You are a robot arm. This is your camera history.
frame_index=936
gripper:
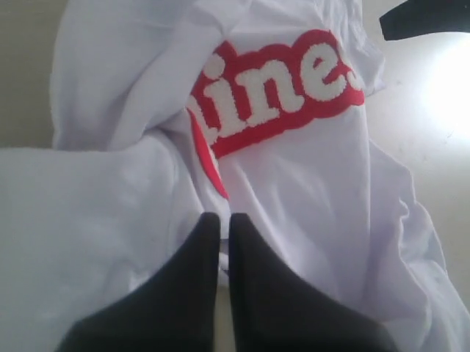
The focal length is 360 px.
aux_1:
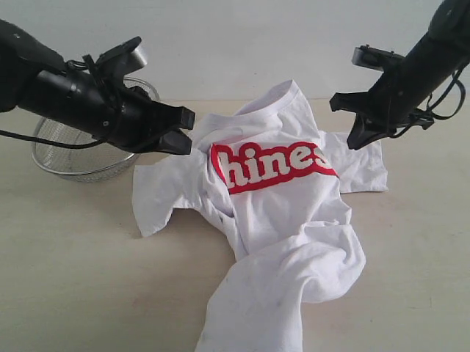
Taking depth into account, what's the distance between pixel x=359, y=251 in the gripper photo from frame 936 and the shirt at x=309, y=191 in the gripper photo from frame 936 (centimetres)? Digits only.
6.2

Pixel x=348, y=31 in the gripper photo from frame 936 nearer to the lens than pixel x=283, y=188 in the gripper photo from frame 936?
no

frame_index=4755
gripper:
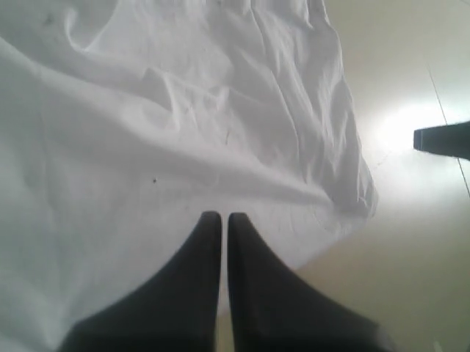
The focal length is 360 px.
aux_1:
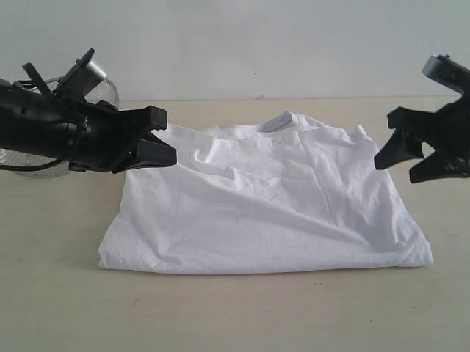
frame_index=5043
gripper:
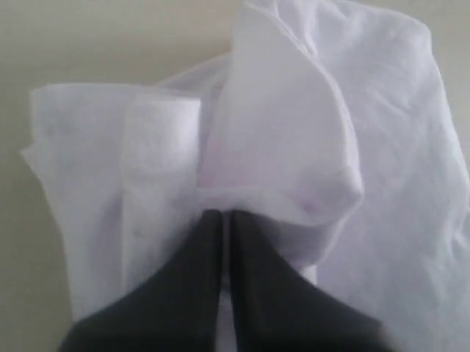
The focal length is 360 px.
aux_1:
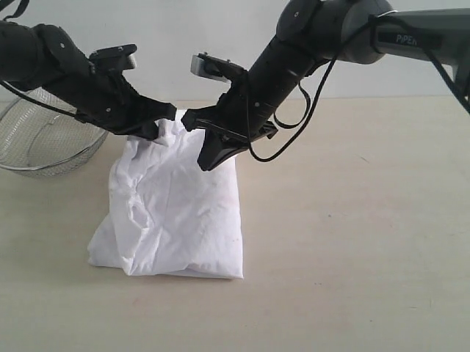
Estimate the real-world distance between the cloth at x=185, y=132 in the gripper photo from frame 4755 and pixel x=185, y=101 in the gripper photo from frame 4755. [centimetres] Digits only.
2.8

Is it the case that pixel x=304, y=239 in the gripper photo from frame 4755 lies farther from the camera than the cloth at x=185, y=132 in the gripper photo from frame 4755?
yes

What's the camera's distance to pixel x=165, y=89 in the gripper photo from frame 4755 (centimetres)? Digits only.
29.0

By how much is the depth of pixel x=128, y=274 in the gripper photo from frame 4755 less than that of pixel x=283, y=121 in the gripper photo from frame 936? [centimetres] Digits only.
4.7

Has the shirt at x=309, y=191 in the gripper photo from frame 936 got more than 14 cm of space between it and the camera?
yes

